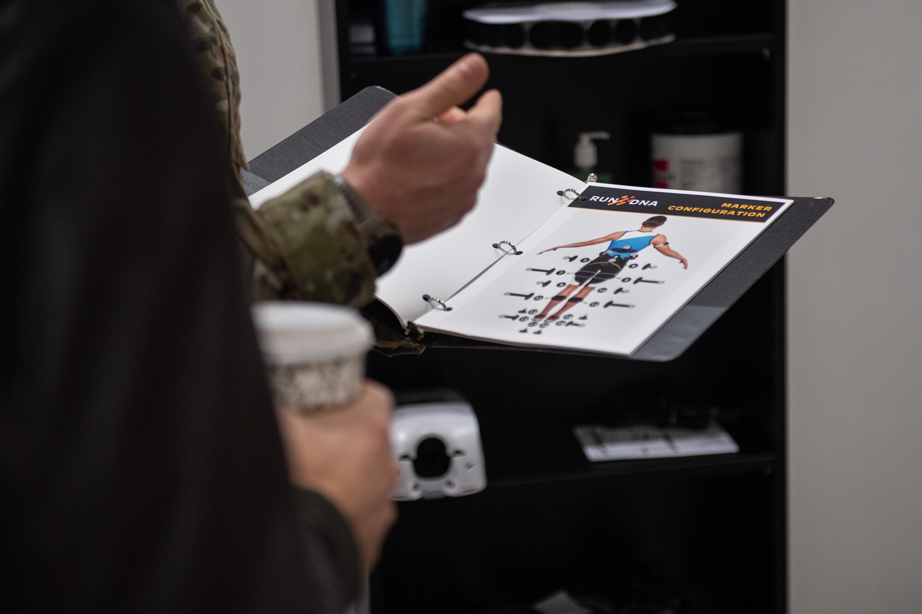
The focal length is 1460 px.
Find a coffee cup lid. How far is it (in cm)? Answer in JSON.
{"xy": [310, 331], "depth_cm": 93.2}
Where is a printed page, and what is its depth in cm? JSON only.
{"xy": [607, 269], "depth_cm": 145.5}
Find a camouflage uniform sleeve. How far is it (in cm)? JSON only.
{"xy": [315, 245], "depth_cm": 123.5}
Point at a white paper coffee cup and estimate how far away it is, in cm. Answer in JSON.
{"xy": [311, 352], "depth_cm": 93.4}
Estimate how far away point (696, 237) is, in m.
1.49
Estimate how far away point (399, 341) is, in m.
1.44
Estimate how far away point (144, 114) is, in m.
0.84
